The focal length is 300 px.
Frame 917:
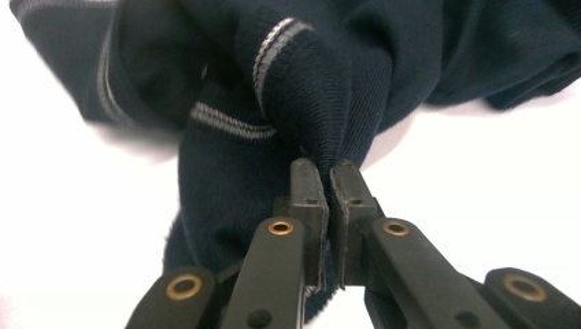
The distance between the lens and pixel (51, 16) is 180 mm.
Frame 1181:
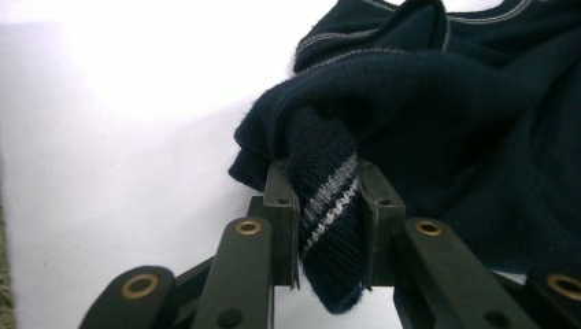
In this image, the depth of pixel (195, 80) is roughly 205 mm.
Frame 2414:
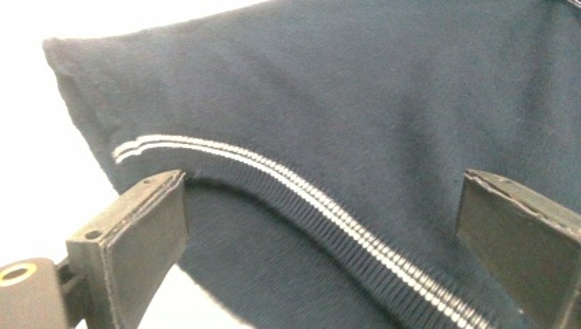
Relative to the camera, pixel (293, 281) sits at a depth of 140 mm.
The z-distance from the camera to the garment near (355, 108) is 208 mm.
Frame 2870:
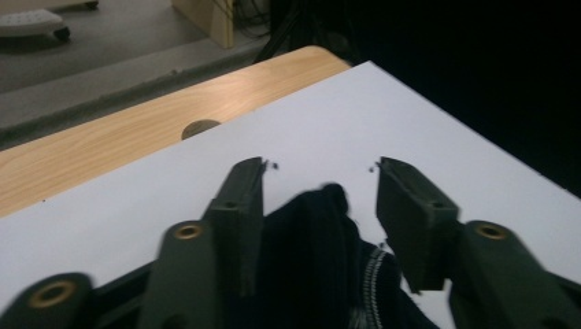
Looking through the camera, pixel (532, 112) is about 828 mm away.
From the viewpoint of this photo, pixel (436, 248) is 73 mm away.
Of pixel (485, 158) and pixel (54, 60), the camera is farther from pixel (54, 60).
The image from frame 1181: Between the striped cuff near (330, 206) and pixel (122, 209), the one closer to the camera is the striped cuff near (330, 206).
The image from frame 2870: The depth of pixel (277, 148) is 295 mm.
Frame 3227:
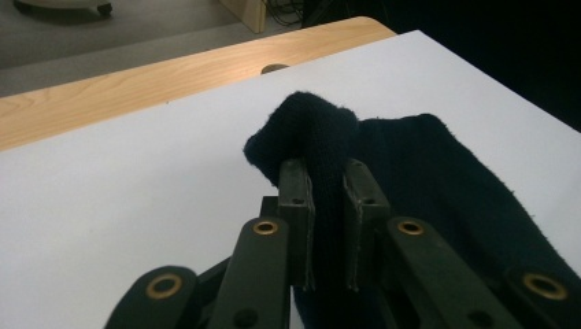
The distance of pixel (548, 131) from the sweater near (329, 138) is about 384 mm.
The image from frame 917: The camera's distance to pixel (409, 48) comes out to 172 mm.
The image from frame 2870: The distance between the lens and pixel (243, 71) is 406 mm.
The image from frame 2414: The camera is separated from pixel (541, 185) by 175 mm.
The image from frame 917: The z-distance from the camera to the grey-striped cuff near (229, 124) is 163 mm.
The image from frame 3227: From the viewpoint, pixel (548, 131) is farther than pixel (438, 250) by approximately 286 mm.
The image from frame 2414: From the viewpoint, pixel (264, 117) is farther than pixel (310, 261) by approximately 48 mm.
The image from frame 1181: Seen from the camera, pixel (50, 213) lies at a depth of 143 mm.
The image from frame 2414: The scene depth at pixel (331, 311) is 129 mm.
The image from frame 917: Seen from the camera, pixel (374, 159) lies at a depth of 209 mm.
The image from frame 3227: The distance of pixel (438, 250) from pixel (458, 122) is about 320 mm.
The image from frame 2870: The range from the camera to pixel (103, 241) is 216 mm.
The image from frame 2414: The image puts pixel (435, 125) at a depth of 197 mm.
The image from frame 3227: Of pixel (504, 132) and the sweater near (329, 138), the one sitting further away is pixel (504, 132).
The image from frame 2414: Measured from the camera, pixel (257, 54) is 229 mm away.
